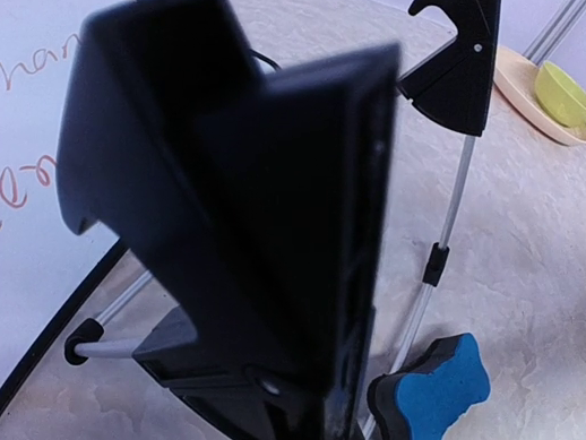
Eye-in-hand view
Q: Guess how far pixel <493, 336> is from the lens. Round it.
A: about 22 centimeters
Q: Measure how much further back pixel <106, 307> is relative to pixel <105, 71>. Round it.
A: about 13 centimeters
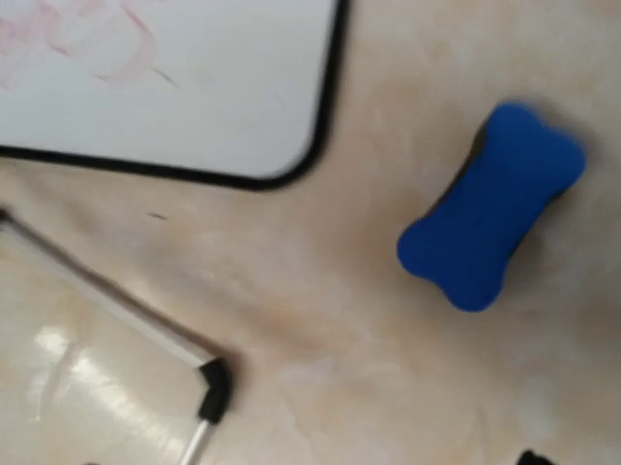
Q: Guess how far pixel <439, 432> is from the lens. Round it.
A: about 18 centimeters
